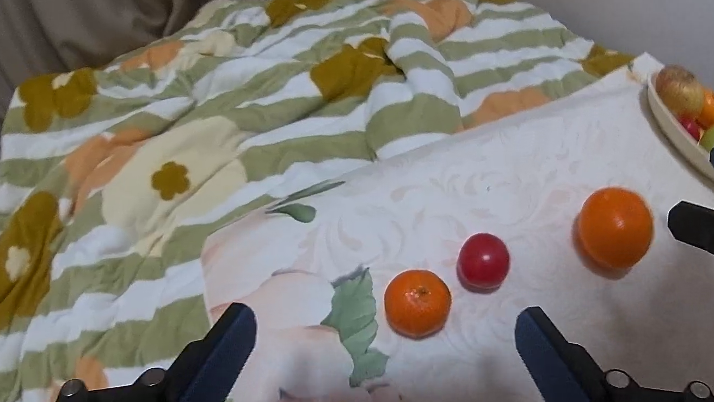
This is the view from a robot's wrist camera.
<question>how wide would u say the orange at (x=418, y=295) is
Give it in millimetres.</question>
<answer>I'd say 35 mm.</answer>
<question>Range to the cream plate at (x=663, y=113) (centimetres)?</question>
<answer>It's 26.2 cm away.</answer>
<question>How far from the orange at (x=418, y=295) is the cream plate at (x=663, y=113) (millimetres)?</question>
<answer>They're about 339 mm apart.</answer>
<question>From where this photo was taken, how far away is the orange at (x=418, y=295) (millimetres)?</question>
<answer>That's 164 mm.</answer>
